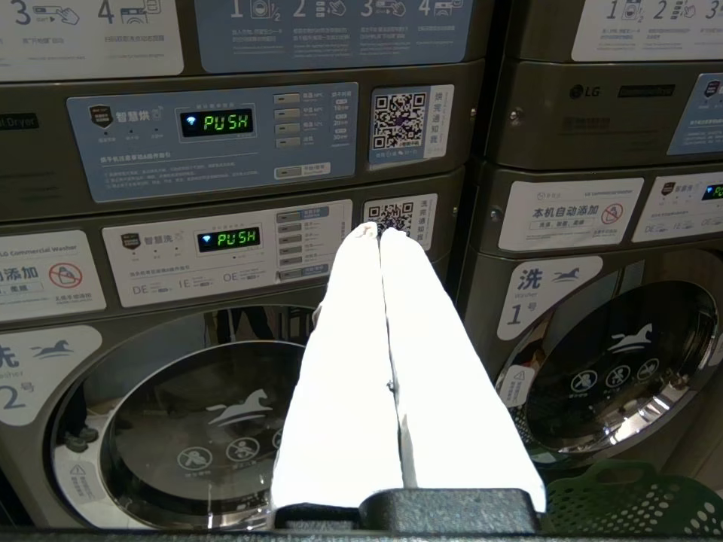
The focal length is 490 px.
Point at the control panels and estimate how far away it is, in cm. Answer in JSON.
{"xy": [212, 143], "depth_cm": 49.8}
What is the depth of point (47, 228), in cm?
50.0
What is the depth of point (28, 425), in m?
0.635
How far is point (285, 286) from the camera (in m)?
0.627
